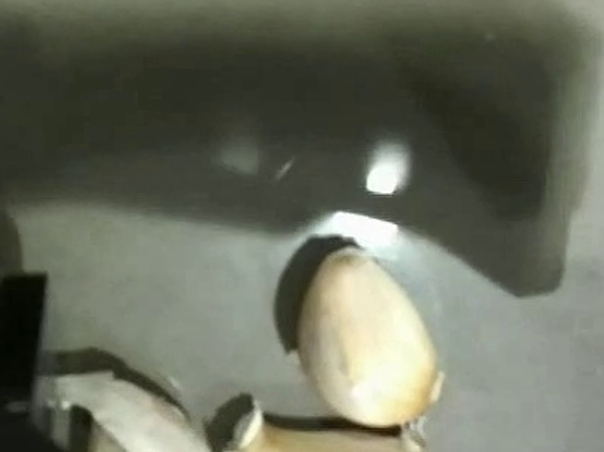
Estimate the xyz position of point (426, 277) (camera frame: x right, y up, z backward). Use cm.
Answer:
(2.0, -0.8, -18.4)

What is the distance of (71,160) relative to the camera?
16.1 centimetres

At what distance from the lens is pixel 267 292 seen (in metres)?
0.178

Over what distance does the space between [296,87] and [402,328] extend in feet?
0.137

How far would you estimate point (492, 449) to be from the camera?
0.656 feet

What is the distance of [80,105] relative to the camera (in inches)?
6.25

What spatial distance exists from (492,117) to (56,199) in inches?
2.72

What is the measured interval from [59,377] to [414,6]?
0.254 feet

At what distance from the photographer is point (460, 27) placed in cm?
17.1

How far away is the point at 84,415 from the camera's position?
0.172m

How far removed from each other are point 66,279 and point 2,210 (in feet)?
0.050

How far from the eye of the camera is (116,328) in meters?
0.173

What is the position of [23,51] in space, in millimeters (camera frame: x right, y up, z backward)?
(-40, 25, -154)

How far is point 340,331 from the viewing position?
0.173 m

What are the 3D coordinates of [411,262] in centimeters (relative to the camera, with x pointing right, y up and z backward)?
(1.7, -0.6, -18.3)

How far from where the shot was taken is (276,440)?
184 mm

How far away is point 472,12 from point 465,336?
0.178 feet

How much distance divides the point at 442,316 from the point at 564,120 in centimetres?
3.7
